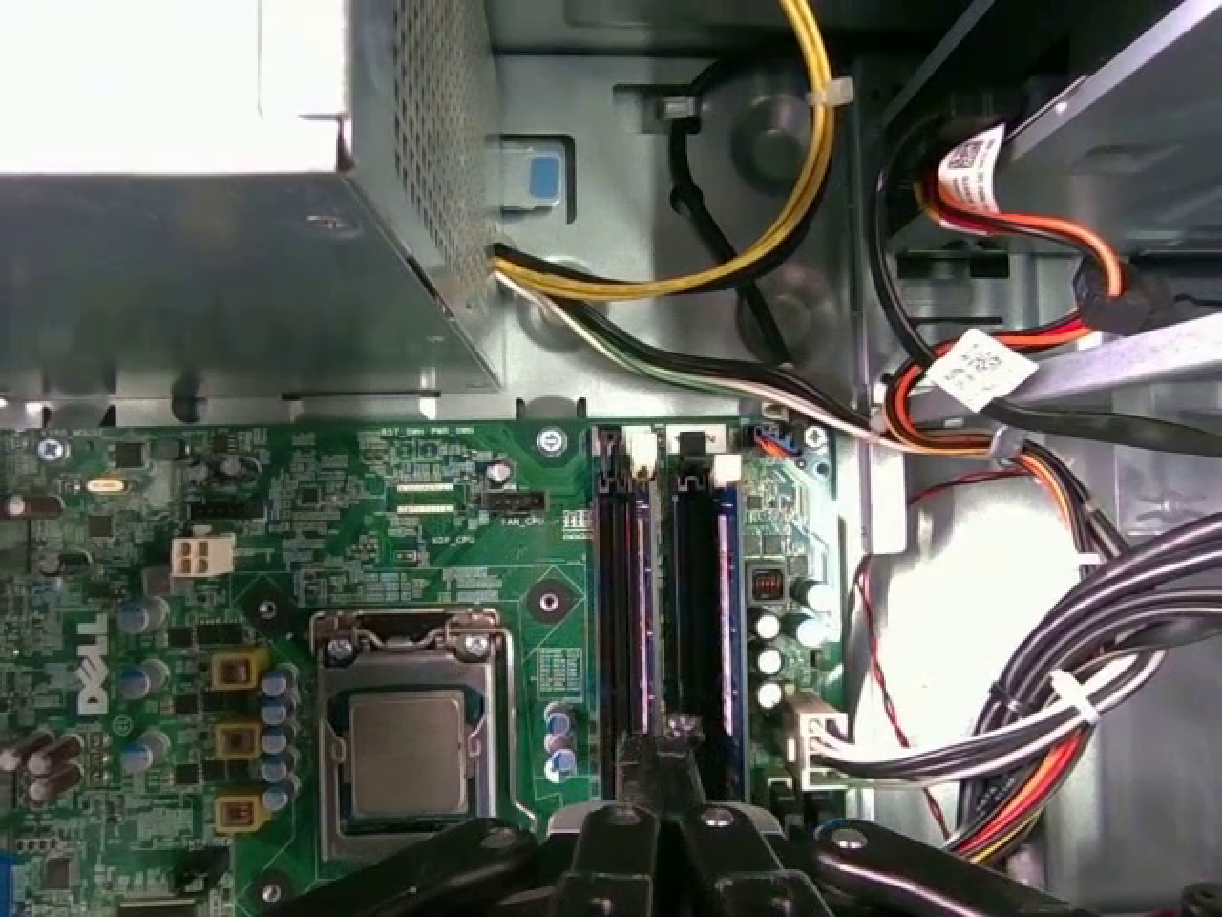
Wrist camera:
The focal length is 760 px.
Suppose a sheet of paper hides the photo's right half. Would most of the processor socket be hidden?
Answer:
No.
The power supply sits toward which compass direction, east or west, if this photo was taken with the camera level and looking north?
Answer:
West.
If the screen darkens row by row starting at the bottom, which of the processor socket or the power supply goes dark first?
Answer:
The processor socket.
If this photo were rotated a quarter turn clockwise, which part would the processor socket end up in, top or bottom?
Answer:
Top.
